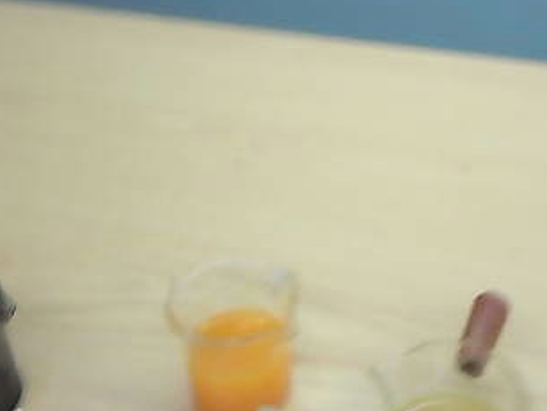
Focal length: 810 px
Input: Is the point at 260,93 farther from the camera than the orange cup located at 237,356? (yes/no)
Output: Yes.
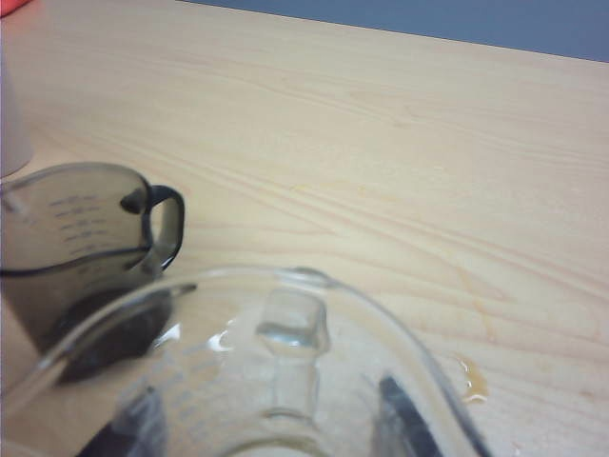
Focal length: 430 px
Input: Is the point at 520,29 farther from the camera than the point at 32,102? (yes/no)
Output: Yes.
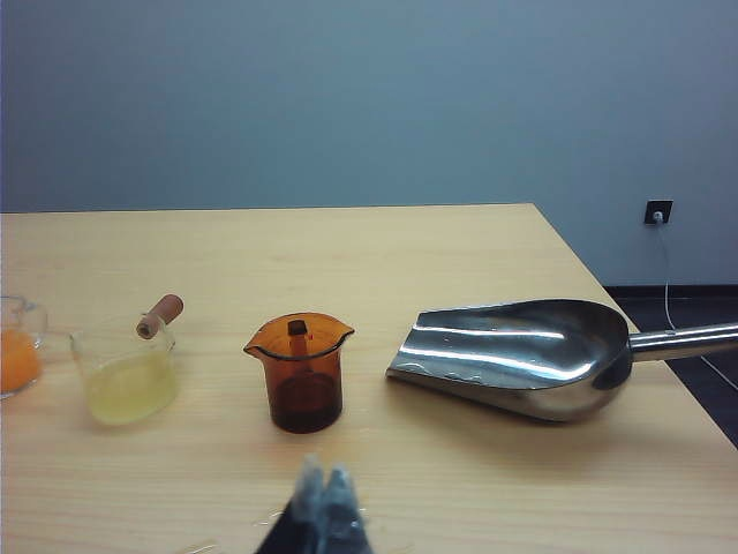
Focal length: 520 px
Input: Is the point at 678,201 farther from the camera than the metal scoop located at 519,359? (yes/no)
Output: Yes.
